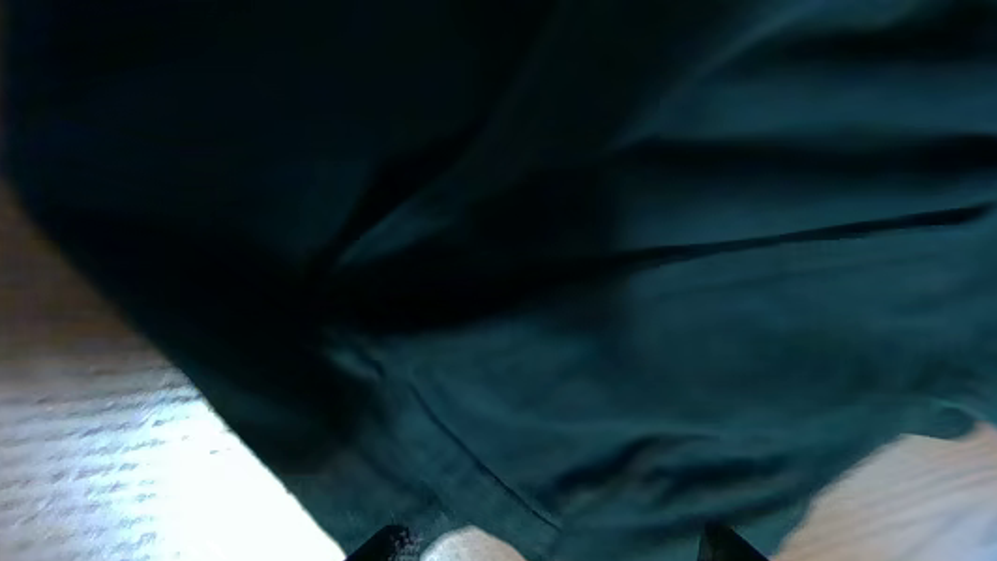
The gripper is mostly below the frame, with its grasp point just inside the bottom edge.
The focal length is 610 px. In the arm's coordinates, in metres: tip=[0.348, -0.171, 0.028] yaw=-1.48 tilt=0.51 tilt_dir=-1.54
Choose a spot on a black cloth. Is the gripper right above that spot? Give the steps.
Black cloth: pixel (566, 259)
Where the gripper would land: (468, 452)
Error right in the image ~ 0.019 m
Error up in the image ~ 0.036 m
Image right, in the arm's axes = (cos(yaw), sin(yaw)) = (cos(-1.48), sin(-1.48)) = (0.091, -0.996)
Image up, in the arm's axes = (-sin(yaw), cos(yaw)) = (0.996, 0.091)
Move = error right * image right + error up * image up = 0.019 * (0.091, -0.996) + 0.036 * (0.996, 0.091) = (0.038, -0.016) m
New position = tip + move = (0.348, -0.171) + (0.038, -0.016) = (0.386, -0.187) m
Length of the move = sqrt(0.038**2 + (-0.016)**2) = 0.041 m
Lined up (within 0.02 m)? 0.041 >= 0.02, so no
